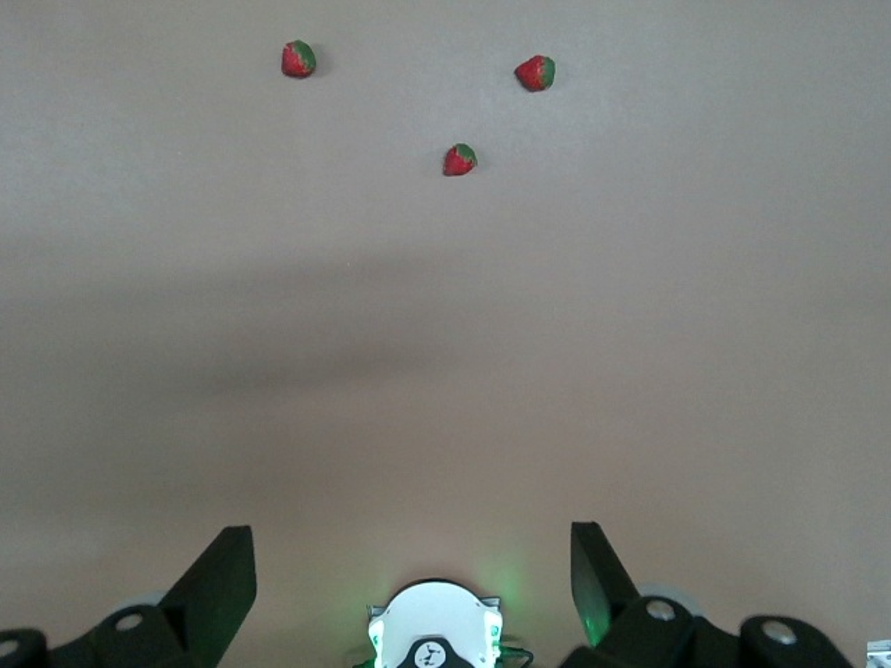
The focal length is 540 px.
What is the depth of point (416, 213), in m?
0.61
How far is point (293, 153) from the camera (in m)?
0.59
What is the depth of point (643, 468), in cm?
70.4
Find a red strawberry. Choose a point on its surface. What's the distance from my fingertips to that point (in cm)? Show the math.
Where the fingertips would meet: at (413, 532), depth: about 16.4 cm
Red strawberry: at (460, 160), depth: about 57.5 cm
Ahead = object depth - fingertip depth = 57.5 - 16.4 = 41.1 cm
Right of the fingertips: about 2.3 cm
Down from the fingertips: about -24.7 cm
Distance = sqrt(ahead^2 + right^2 + down^2) = sqrt(41.1^2 + 2.3^2 + (-24.7)^2) = 48.0 cm
